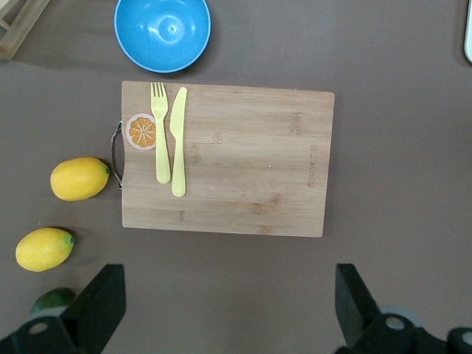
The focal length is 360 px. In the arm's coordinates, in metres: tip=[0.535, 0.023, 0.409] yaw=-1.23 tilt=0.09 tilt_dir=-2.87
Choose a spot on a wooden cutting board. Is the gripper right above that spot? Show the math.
Wooden cutting board: pixel (257, 142)
Going straight down, the gripper lands at: (248, 130)
Offset right in the picture ≈ 0.013 m
Offset up in the picture ≈ -0.020 m
Picture right, in the arm's axes = (cos(yaw), sin(yaw)) = (cos(-1.23), sin(-1.23)) = (0.334, -0.942)
Picture up, in the arm's axes = (-sin(yaw), cos(yaw)) = (0.942, 0.334)
Move = offset right · picture right + offset up · picture up = 0.013 · (0.334, -0.942) + (-0.020) · (0.942, 0.334) = (-0.014, -0.019) m
New position = tip + move = (0.535, 0.023) + (-0.014, -0.019) = (0.521, 0.004) m
Length of the move = √((-0.014)² + (-0.019)²) = 0.024 m
Lined up (within 0.02 m)? 0.024 ≥ 0.02, so no
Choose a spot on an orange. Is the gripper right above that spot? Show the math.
Orange: pixel (141, 127)
Going straight down, the gripper lands at: (248, 130)
Offset right in the picture ≈ -0.166 m
Offset up in the picture ≈ 0.009 m
Picture right, in the arm's axes = (cos(yaw), sin(yaw)) = (cos(-1.23), sin(-1.23)) = (0.334, -0.942)
Picture up, in the arm's axes = (-sin(yaw), cos(yaw)) = (0.942, 0.334)
Move = offset right · picture right + offset up · picture up = -0.166 · (0.334, -0.942) + 0.009 · (0.942, 0.334) = (-0.047, 0.159) m
New position = tip + move = (0.535, 0.023) + (-0.047, 0.159) = (0.488, 0.182) m
Length of the move = √((-0.047)² + 0.159²) = 0.166 m
Lined up (within 0.02 m)? 0.166 ≥ 0.02, so no
